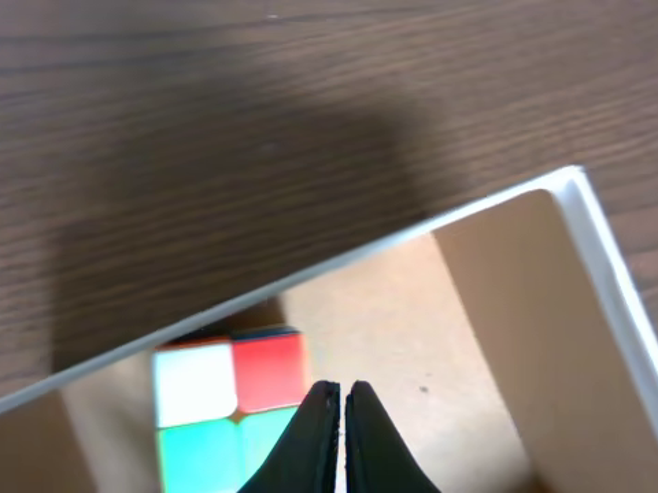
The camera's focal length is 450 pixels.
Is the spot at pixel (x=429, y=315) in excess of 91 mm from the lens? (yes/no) yes
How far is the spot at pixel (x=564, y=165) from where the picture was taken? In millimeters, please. Depth: 244 mm.
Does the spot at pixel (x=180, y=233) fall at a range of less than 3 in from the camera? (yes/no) no
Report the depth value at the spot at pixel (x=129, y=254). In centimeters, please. 19.4 cm, roughly.
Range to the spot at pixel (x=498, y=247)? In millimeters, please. Approximately 170 mm.
